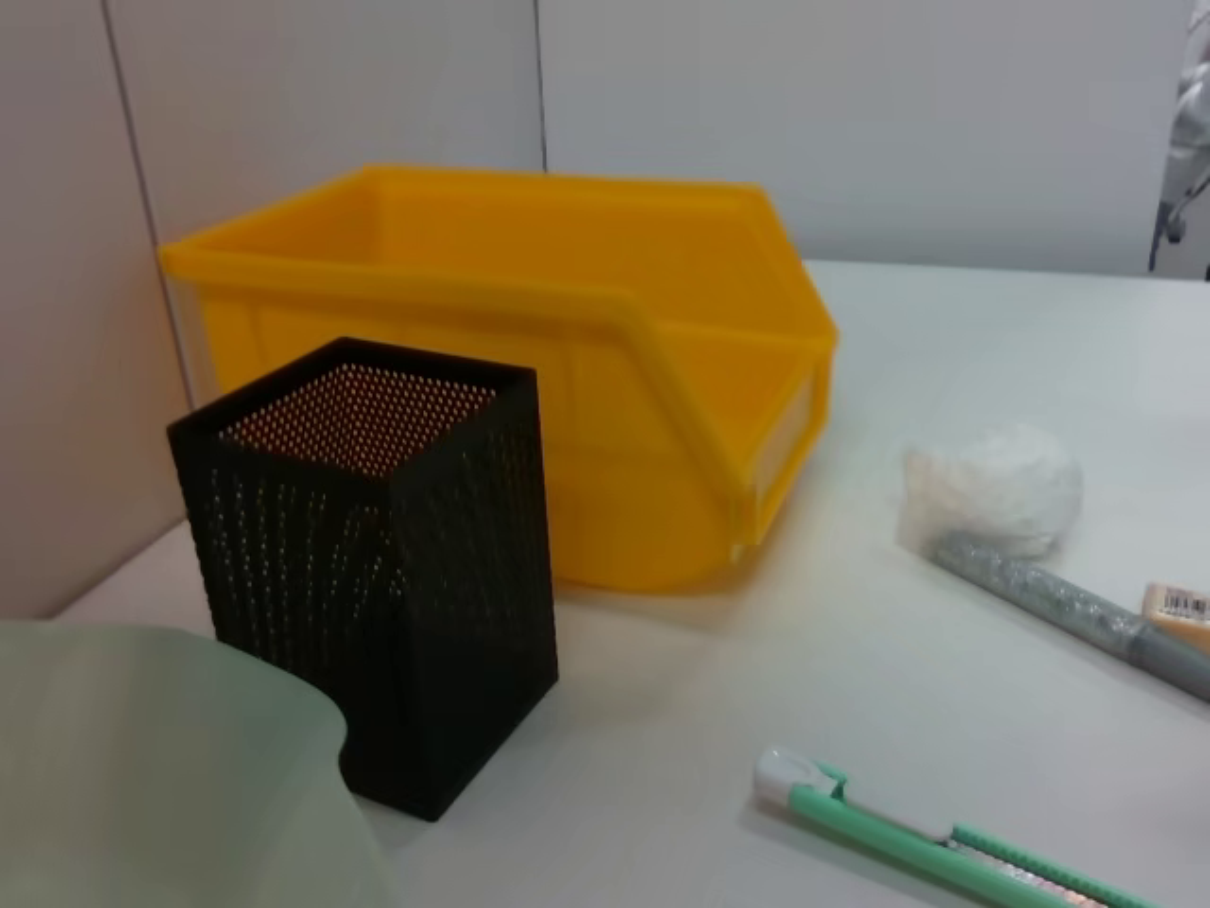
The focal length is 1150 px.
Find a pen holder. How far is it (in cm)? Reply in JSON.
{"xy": [363, 483], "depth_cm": 27.0}
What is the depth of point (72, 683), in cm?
30.8
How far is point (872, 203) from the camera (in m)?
0.770
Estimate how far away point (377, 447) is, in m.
0.359
